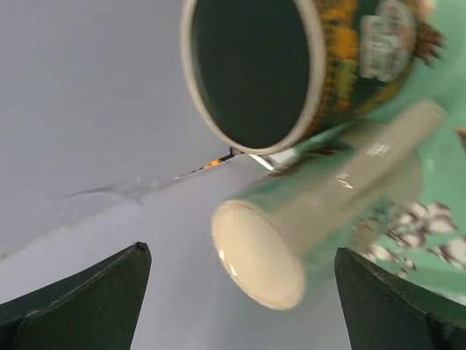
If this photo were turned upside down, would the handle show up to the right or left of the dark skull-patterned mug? left
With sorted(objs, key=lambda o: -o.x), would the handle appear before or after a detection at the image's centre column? before
